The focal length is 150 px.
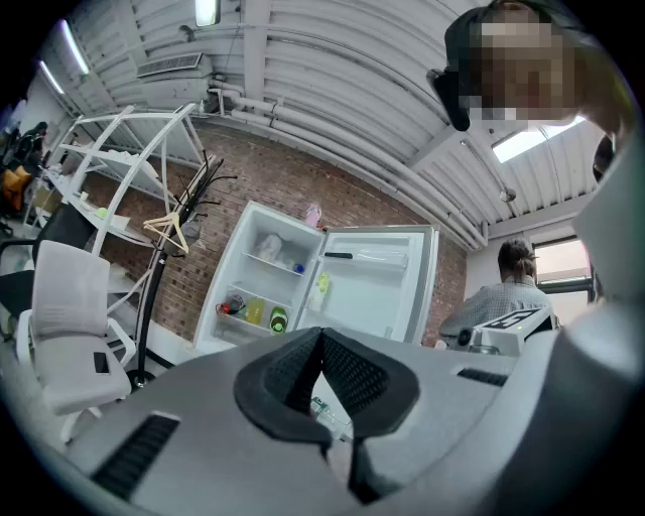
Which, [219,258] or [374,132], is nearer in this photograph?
[219,258]

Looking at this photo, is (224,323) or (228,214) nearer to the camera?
(224,323)

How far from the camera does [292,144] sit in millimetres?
1490

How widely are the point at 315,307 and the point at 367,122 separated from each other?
188.3cm

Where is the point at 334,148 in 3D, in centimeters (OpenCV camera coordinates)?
(12.6, -109.5, 135.2)

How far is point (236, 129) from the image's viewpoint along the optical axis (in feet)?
4.468

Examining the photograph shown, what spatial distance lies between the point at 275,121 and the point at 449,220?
2.442 metres

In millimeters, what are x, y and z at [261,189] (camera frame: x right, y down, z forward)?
(-584, -648, 1355)

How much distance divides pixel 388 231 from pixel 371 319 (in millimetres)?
340

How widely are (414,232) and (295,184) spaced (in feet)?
4.281

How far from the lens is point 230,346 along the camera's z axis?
2.358 ft

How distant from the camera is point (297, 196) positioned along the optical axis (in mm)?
1447

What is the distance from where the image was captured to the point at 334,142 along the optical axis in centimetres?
132.5

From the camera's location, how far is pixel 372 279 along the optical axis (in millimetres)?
521

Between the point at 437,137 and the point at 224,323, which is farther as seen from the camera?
the point at 437,137

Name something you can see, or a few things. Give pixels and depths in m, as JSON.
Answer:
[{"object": "green bottle", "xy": [277, 321], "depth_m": 0.826}, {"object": "white bag", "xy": [269, 246], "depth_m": 0.991}, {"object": "yellow container", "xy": [255, 313], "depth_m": 0.845}, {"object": "fridge", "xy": [265, 277], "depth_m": 1.127}]

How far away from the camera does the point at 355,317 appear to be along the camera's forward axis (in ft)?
1.650

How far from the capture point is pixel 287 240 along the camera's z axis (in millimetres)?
1040
